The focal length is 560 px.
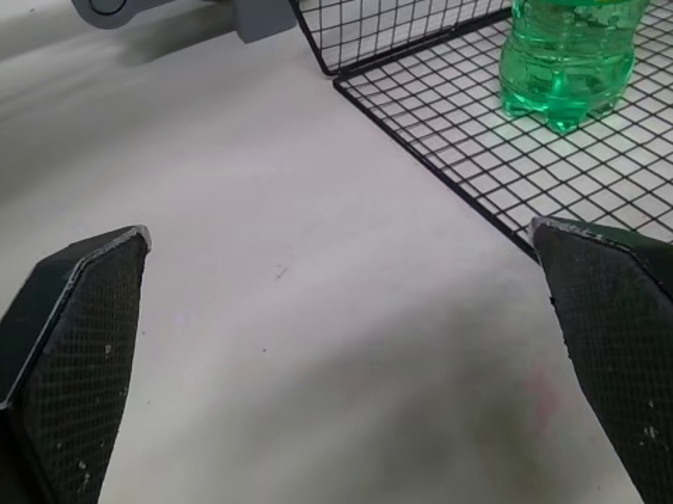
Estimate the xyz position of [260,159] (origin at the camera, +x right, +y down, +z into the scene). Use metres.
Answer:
(-0.039, -0.048, 0.282)

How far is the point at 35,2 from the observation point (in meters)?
0.455

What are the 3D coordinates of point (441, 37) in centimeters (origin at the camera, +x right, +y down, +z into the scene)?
(6.8, -14.0, 35.8)

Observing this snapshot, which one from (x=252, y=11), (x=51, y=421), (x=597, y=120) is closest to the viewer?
(x=51, y=421)

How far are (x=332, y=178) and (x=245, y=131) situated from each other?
6.5cm

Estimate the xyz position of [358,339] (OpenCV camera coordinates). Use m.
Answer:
(0.008, 0.031, 0.205)

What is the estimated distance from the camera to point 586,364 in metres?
0.091

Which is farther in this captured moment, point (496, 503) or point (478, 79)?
point (478, 79)

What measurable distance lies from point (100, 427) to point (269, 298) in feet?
0.475

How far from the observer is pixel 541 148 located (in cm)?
28.0

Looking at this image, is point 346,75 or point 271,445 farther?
point 346,75

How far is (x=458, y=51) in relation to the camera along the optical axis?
349 mm

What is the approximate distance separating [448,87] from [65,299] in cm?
29.3

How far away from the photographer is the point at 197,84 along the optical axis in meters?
0.337

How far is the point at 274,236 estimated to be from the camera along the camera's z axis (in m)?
0.243

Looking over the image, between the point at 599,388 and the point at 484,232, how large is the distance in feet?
0.519

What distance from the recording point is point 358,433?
0.180 metres

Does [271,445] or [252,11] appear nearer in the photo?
[271,445]

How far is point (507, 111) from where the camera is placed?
29.7cm

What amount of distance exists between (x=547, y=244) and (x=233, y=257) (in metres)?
0.156

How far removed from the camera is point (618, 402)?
0.083 m

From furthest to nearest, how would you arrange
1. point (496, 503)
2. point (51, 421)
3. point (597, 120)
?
1. point (597, 120)
2. point (496, 503)
3. point (51, 421)

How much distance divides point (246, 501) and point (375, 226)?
0.125 meters
